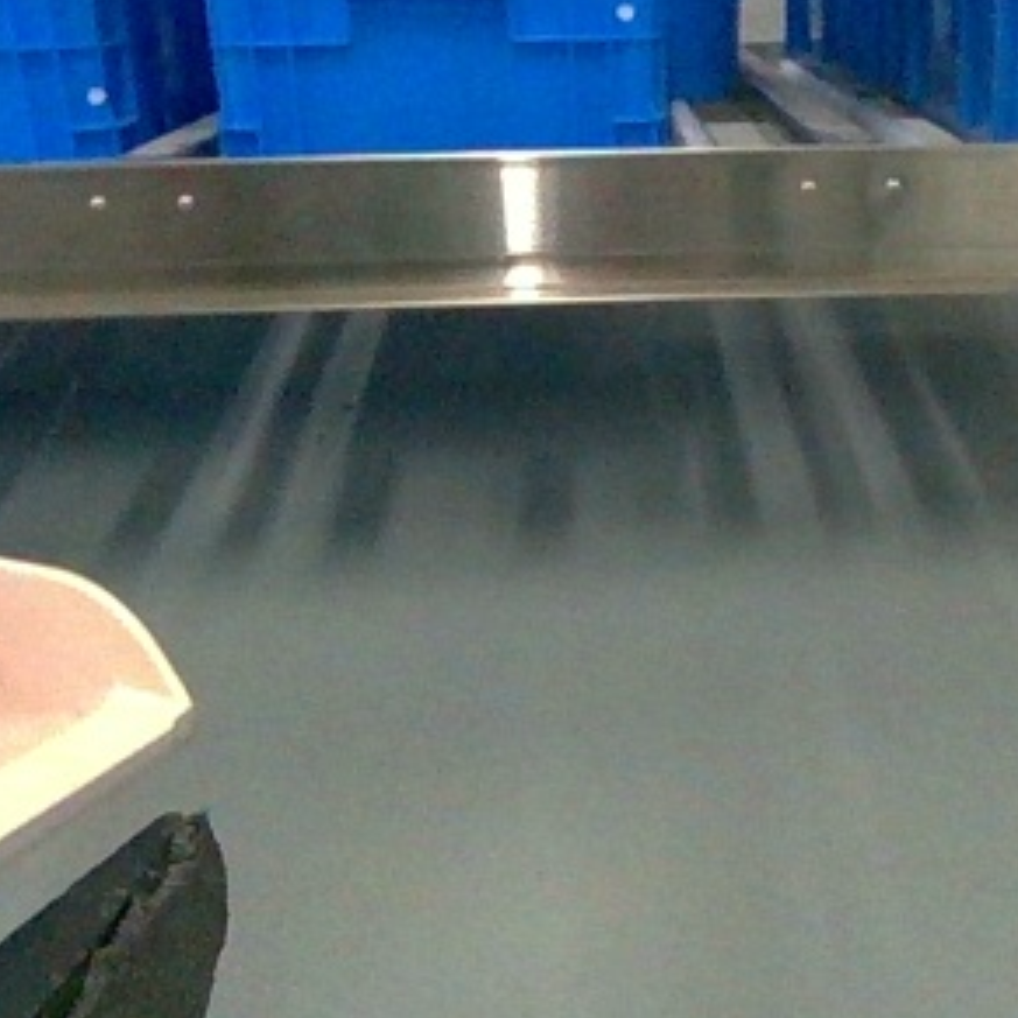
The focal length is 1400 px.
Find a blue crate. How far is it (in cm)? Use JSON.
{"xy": [372, 33], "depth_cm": 92.2}
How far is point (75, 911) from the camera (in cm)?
8.6
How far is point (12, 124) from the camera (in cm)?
97.3
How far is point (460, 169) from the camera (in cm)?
89.8
